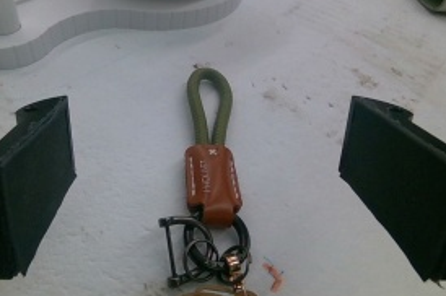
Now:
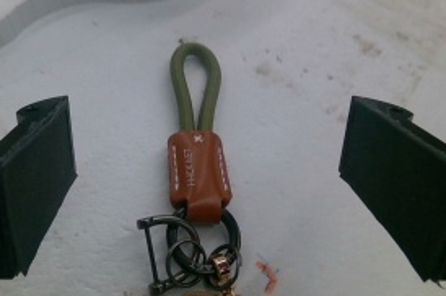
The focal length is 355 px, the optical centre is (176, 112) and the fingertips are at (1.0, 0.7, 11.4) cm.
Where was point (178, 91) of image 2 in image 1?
[194, 110]
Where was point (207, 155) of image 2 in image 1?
[221, 166]
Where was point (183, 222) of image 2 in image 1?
[199, 223]
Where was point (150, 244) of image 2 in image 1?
[169, 241]
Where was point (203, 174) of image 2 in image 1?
[217, 183]
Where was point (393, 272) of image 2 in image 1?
[387, 277]
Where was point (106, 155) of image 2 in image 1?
[128, 163]
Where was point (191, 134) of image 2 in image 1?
[206, 147]
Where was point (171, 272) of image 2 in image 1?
[188, 267]
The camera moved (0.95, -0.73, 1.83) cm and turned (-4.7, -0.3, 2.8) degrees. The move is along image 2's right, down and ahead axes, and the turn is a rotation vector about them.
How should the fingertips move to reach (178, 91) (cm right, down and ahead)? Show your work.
In image 1: (194, 110)
Lens distortion: small
With the camera's turn undone = (194, 110) rotated by (4.7, 0.3, -2.8) degrees = (195, 80)
Parallax in x = 195 - 178 = 17 px
Pixels from centre = 195 - 176 = 19 px
Depth = (focal length * move right - pixels from centre * move ahead) / parallax = (355 * 0.95 - 19 * 1.83) / 17 = (337.25 - 34.77) / 17 = 302.48 / 17 = 17.8 cm
Right of the camera = (x - centre x) * depth / focal length = (178 - 176) * 17.8 / 355 = 0.1 cm
Down from the camera = (y - centre y) * depth / focal length = (91 - 112) * 17.8 / 355 = -1.1 cm
From the fingertips = (right, down, depth) - fingertips = (0.1, -1.1, 17.8) - (1.0, 0.7, 11.4) = (-0.9, -1.8, 6.4) cm
Is that point where the fingertips would close? no
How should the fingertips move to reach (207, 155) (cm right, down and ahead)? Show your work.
In image 1: (221, 166)
Lens distortion: small
With the camera's turn undone = (221, 166) rotated by (4.7, 0.3, -2.8) degrees = (224, 134)
Parallax in y = 134 - 155 = -21 px
Pixels from centre = 134 - 112 = 22 px
Depth = (focal length * move down - pixels from centre * move ahead) / parallax = (355 * (-0.73) - 22 * 1.83) / (-21) = (-259.15 - 40.26) / (-21) = -299.41 / (-21) = 14.3 cm
Right of the camera = (x - centre x) * depth / focal length = (207 - 176) * 14.3 / 355 = 1.2 cm
Down from the camera = (y - centre y) * depth / focal length = (155 - 112) * 14.3 / 355 = 1.7 cm
From the fingertips = (right, down, depth) - fingertips = (1.2, 1.7, 14.3) - (1.0, 0.7, 11.4) = (0.2, 1.0, 2.9) cm
Is that point where the fingertips would close? no
